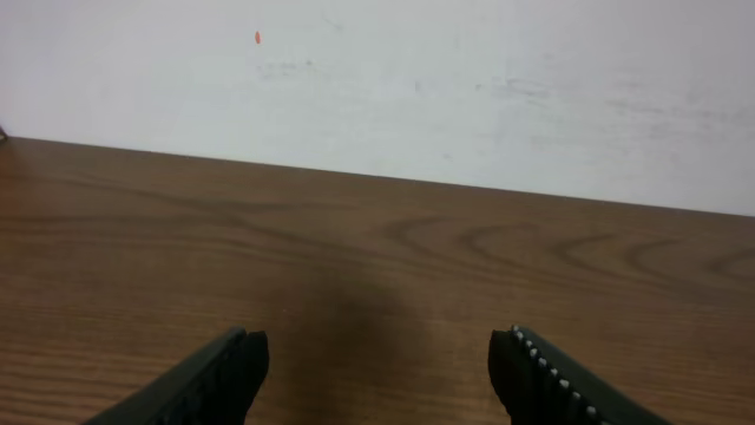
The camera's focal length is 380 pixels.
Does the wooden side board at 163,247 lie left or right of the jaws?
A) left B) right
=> A)
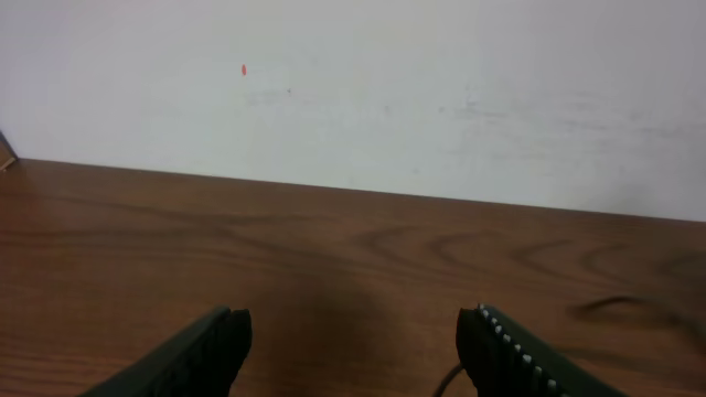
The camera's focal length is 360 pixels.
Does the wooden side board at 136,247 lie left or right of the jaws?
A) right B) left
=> B)
